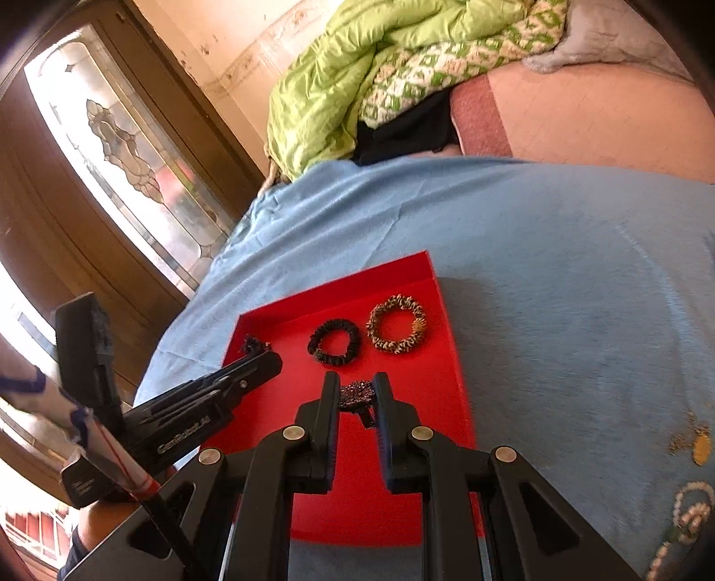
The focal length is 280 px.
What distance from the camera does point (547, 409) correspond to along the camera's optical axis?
0.14 metres

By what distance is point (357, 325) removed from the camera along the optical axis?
271 mm

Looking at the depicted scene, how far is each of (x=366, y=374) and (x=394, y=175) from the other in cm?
36.0

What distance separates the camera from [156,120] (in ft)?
2.10

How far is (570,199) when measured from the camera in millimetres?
245

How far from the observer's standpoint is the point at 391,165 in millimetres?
450

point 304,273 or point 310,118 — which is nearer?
point 304,273

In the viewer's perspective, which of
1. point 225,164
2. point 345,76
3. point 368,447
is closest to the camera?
point 368,447

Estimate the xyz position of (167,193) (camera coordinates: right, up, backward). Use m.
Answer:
(-0.670, 0.417, -0.762)

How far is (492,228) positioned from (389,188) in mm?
214

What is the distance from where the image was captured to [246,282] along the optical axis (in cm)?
41.7

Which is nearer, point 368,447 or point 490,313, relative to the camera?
point 368,447

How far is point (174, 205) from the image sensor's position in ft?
2.61

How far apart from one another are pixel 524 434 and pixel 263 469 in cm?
16.5

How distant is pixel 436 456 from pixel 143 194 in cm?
107.3

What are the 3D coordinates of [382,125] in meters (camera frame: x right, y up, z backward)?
(0.063, 0.393, -0.492)

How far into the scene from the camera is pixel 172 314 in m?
0.83

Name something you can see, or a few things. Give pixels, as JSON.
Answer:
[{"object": "spotted bracelet", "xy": [397, 330]}, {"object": "gold pendant", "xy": [700, 447]}, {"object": "black bracelet", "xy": [334, 342]}]
